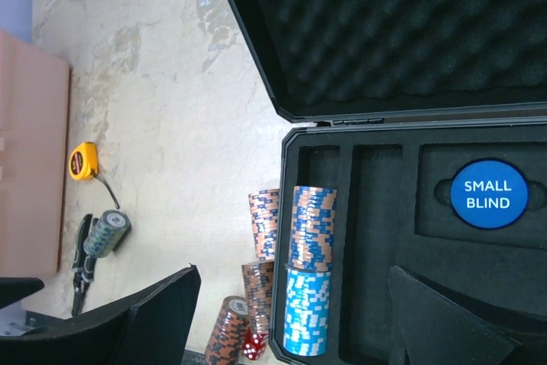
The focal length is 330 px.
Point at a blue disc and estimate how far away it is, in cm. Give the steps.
Pixel: (490, 194)
Edges: (489, 160), (489, 228)
Apparent size = 228 - 160 = 68 px
Physical size ≈ 4.8 cm
Distance = focal length * physical size / apparent size = 330 * 4.8 / 68 = 23.3 cm
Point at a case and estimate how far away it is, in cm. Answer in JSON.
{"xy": [438, 84], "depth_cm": 23.7}
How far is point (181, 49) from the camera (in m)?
0.465
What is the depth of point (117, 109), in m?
0.539
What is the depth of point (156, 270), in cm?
46.6
